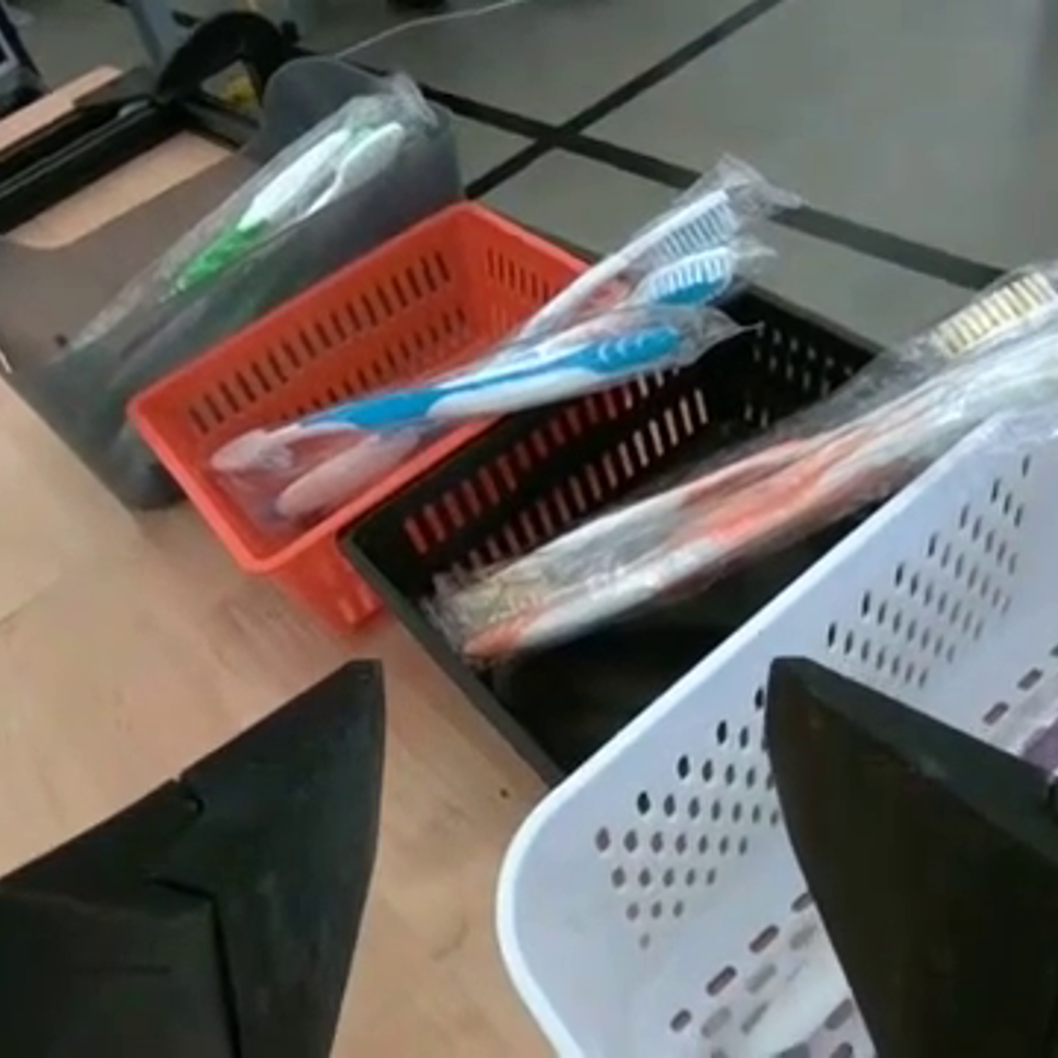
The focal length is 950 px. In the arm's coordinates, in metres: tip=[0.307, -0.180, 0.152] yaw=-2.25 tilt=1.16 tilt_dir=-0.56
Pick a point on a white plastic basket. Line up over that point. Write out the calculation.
White plastic basket: at (894, 642)
Where the gripper would land: below the image
Gap right in the image ~ 0.061 m
Gap up in the image ~ 0.074 m
Image right, in the arm's axes = (cos(yaw), sin(yaw)) = (cos(-2.25), sin(-2.25)) = (-0.628, -0.778)
Image up, in the arm's axes = (-sin(yaw), cos(yaw)) = (0.778, -0.628)
Move = gap right * image right + gap up * image up = 0.061 * (-0.628, -0.778) + 0.074 * (0.778, -0.628) = (0.019, -0.094) m
New position = tip + move = (0.307, -0.180) + (0.019, -0.094) = (0.326, -0.274) m
Distance to move = sqrt(0.019**2 + (-0.094)**2) = 0.096 m
Lined up before the move (within 0.02 m)? 0.096 >= 0.02, so no
